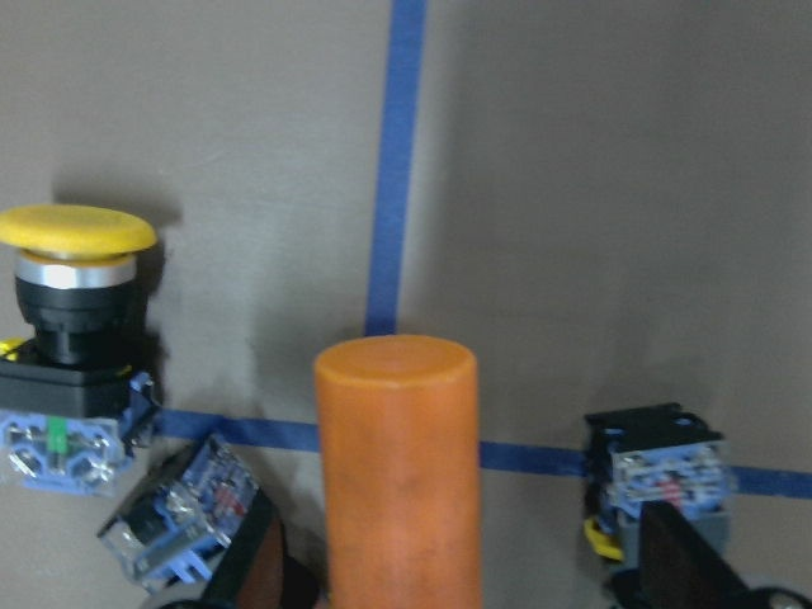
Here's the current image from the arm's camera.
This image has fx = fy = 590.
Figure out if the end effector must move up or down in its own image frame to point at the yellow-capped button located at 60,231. Up
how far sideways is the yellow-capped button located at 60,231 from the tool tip 10.0 cm to the left
